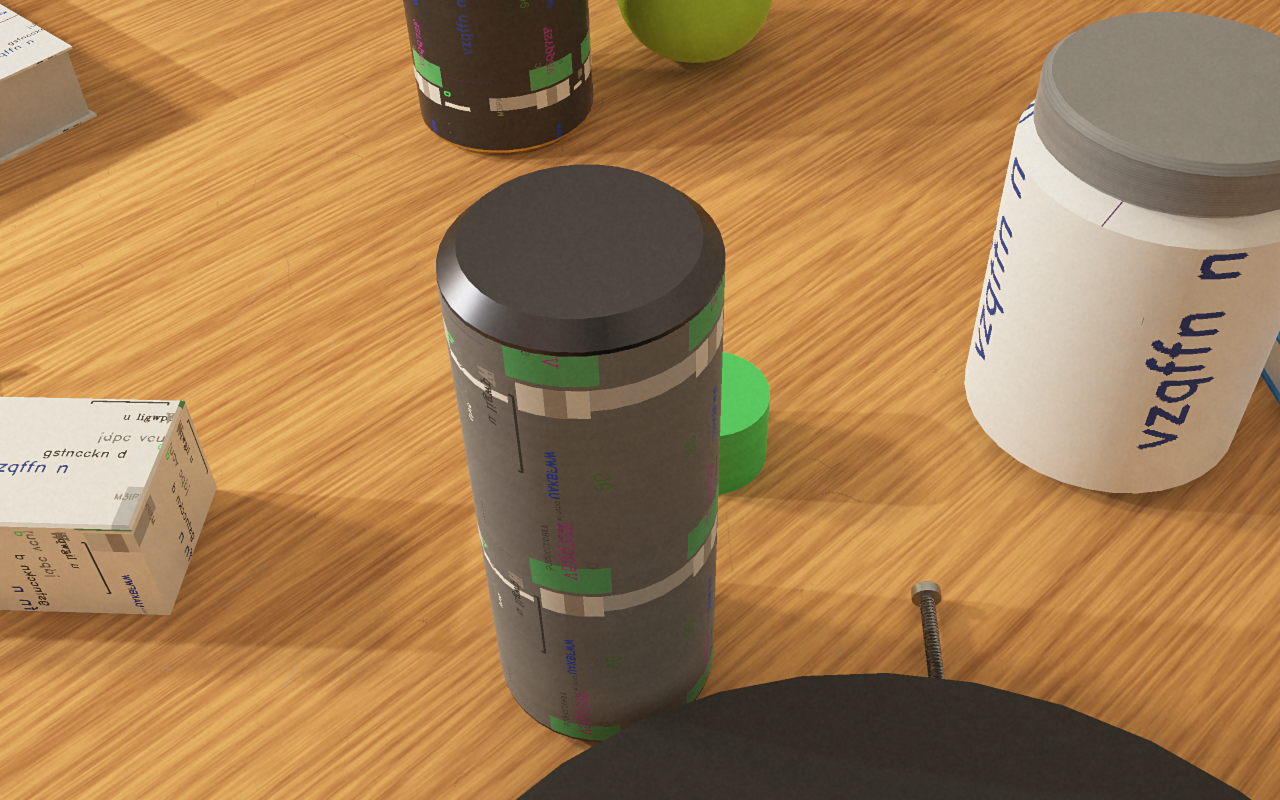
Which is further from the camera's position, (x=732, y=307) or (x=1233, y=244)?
(x=732, y=307)

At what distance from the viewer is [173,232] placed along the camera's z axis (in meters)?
0.46

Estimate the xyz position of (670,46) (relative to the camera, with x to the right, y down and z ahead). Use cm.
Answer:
(1.2, -13.6, 51.1)

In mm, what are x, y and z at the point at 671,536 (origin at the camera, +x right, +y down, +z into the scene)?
(6, 28, 268)

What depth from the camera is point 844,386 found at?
1.320ft

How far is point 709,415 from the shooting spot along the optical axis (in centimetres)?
25.6

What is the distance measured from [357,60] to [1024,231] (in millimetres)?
313

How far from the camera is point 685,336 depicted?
0.763 ft

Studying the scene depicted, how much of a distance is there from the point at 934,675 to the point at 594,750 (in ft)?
0.29

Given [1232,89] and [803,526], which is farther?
[803,526]

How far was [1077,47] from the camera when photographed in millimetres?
327

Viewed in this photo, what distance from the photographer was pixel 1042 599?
0.34 m

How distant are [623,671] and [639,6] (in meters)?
0.30

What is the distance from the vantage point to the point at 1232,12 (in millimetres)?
554

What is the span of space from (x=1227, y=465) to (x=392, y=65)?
1.142 ft

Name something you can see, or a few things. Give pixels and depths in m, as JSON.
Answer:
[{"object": "bolt", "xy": [927, 605], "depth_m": 0.338}, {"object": "can", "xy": [591, 435], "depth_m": 0.239}]

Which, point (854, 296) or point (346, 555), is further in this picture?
point (854, 296)

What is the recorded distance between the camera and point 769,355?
41.3 centimetres
